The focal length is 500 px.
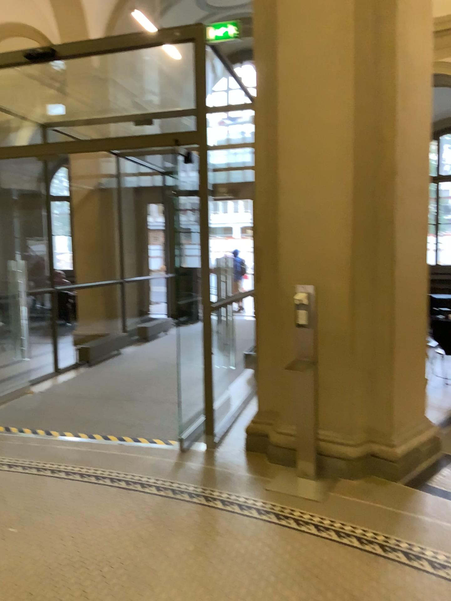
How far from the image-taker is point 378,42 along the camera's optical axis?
3350mm

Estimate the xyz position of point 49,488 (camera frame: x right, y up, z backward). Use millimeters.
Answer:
(-1198, -1283, -3389)

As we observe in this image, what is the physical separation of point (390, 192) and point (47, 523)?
2993mm

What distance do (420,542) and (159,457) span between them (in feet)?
6.38

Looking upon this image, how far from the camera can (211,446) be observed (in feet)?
12.7

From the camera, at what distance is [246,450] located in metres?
3.92

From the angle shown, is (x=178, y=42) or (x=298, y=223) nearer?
(x=298, y=223)

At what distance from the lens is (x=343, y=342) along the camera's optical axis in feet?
11.6

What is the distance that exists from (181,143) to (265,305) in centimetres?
146

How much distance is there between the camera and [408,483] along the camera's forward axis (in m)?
3.36

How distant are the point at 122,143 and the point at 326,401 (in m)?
2.56

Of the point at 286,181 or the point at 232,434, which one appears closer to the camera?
the point at 286,181

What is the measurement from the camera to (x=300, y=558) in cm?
256

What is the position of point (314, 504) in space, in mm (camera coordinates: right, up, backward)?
(546, -1275, -3098)

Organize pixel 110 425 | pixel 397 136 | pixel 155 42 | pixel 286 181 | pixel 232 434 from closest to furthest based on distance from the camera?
pixel 397 136, pixel 286 181, pixel 155 42, pixel 232 434, pixel 110 425

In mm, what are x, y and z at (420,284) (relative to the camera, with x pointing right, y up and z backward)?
(1416, 107, -3656)

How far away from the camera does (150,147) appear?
4.04m

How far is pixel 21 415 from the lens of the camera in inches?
190

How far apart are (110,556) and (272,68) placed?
330cm

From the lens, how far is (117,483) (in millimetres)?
3430

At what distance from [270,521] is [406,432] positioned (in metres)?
1.28

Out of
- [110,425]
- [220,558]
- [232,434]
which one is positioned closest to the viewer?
[220,558]
